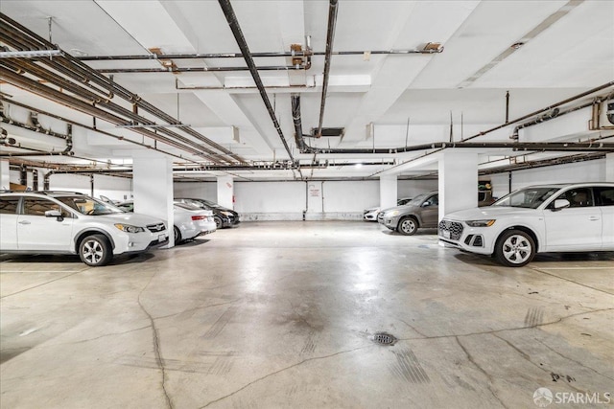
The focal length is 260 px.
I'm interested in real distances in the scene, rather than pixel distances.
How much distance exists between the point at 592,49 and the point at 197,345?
516 cm

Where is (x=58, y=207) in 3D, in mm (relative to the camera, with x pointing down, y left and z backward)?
(57, 4967, -5227)

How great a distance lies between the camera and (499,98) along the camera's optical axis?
14.9ft

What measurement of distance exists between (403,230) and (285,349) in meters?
7.66

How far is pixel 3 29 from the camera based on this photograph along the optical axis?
212 centimetres

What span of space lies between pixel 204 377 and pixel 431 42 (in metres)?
3.54

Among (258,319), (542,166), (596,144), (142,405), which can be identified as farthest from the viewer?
(542,166)

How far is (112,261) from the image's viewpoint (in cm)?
534

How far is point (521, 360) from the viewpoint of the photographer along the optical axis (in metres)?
2.07

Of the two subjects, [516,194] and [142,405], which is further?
[516,194]

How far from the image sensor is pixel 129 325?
2.70 m

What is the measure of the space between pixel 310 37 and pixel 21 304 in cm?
470

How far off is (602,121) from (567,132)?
77 cm

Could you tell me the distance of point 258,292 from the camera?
12.0 feet

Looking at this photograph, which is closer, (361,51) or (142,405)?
(142,405)

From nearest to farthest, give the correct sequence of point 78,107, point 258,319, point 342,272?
point 258,319 < point 78,107 < point 342,272

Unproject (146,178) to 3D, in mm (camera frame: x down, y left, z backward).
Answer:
(-716, 4445, -7246)

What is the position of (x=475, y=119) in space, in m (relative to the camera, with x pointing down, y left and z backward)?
(-1.90, -3.75, -5.83)

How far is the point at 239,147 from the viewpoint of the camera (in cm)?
803

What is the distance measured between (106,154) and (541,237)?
10745mm

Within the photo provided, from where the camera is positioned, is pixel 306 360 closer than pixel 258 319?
Yes

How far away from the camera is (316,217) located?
16.0 metres

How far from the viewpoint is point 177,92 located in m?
3.77
